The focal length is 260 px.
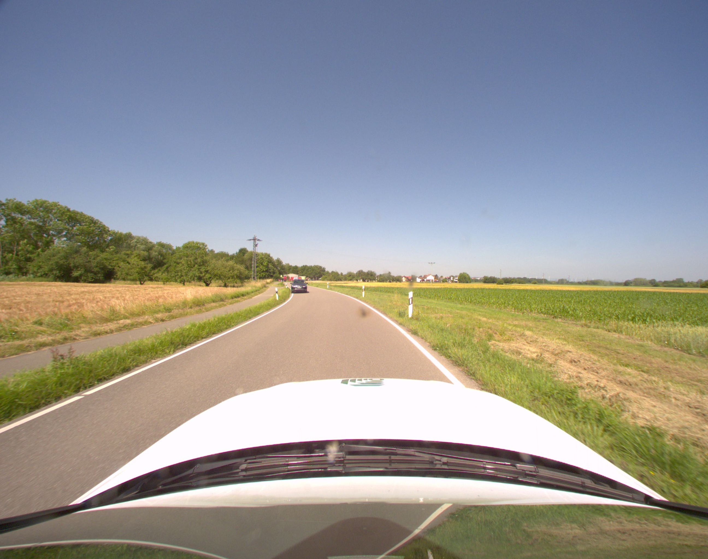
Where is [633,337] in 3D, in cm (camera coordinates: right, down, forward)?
(1018, 217, 980)

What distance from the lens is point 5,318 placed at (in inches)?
303

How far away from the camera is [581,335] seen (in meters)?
10.2

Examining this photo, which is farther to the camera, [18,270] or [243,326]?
[18,270]

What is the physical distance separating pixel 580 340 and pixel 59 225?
86.5 m

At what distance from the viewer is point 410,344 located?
6.13 meters

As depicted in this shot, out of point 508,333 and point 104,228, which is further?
point 104,228

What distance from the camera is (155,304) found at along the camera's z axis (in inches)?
543

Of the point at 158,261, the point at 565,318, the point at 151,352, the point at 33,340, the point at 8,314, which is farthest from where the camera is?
the point at 158,261

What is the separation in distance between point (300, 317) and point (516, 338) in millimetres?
8073

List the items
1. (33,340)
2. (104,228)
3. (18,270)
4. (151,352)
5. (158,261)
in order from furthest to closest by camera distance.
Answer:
(158,261)
(104,228)
(18,270)
(33,340)
(151,352)

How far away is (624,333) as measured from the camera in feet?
34.4

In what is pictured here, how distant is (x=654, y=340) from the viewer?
9.14m

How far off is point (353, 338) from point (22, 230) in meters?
82.1

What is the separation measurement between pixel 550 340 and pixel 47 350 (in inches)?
581

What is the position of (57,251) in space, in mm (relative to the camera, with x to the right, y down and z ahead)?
(-58019, -5083, 51038)

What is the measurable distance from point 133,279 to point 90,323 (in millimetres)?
49585

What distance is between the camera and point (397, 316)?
1002 cm

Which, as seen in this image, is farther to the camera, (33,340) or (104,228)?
(104,228)

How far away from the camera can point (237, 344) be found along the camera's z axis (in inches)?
255

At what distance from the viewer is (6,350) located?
21.2ft

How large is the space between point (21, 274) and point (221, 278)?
4118 cm

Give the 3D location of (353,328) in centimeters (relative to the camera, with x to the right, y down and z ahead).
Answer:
(-17, 155, 827)
